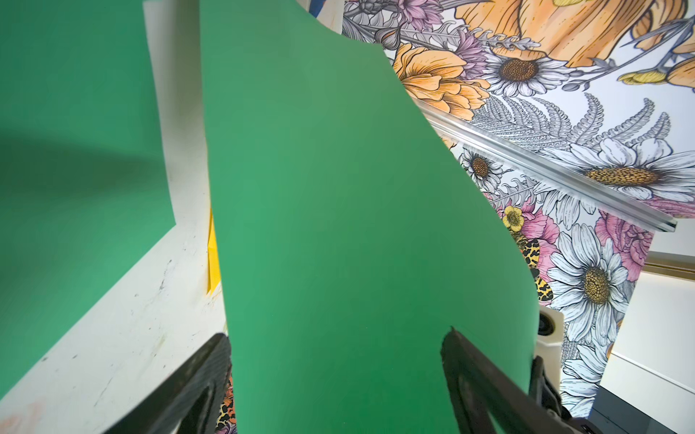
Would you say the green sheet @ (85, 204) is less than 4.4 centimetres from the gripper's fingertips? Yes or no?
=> no
